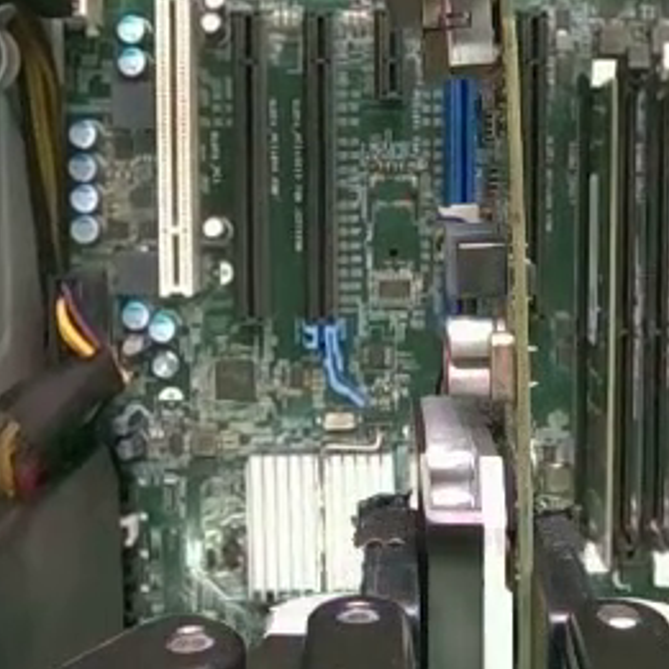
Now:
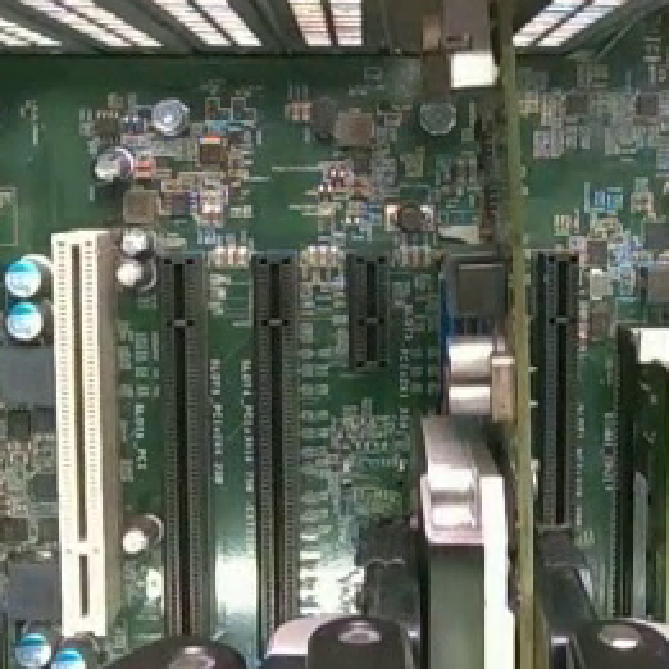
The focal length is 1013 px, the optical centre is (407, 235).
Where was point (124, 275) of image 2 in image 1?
[207, 23]
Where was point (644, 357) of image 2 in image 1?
[596, 82]
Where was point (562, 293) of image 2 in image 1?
[535, 42]
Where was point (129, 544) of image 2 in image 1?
[210, 231]
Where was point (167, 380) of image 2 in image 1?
[238, 108]
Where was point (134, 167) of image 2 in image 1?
out of view
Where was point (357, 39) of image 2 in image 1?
out of view
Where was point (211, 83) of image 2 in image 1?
out of view
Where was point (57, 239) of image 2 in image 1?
out of view
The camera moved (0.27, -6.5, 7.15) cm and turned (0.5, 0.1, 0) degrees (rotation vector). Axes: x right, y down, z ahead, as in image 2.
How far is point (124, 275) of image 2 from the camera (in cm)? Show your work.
Same point in image 1: (207, 23)
Lens distortion: small
With the camera's turn undone = (207, 23) rotated by (-0.5, -0.1, 0) degrees = (206, 32)
Disparity in y = 32 - 275 = -243 px
Pixels from centre = 32 - 235 = -203 px
Depth = (focal length × move down - pixels from centre × move ahead) / disparity = (1013 × (-6.5) - (-203) × 7.15) / (-243) = (-6584.5 - (-1451.45)) / (-243) = -5133.05 / (-243) = 21.1 cm
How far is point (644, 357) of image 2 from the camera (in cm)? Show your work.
Same point in image 1: (596, 82)
Lens distortion: small
With the camera's turn undone = (596, 82) rotated by (-0.5, -0.1, 0) degrees = (594, 91)
Disparity in y = 91 - 357 = -266 px
Pixels from centre = 91 - 235 = -144 px
Depth = (focal length × move down - pixels from centre × move ahead) / disparity = (1013 × (-6.5) - (-144) × 7.15) / (-266) = (-6584.5 - (-1029.6)) / (-266) = -5554.9 / (-266) = 20.9 cm
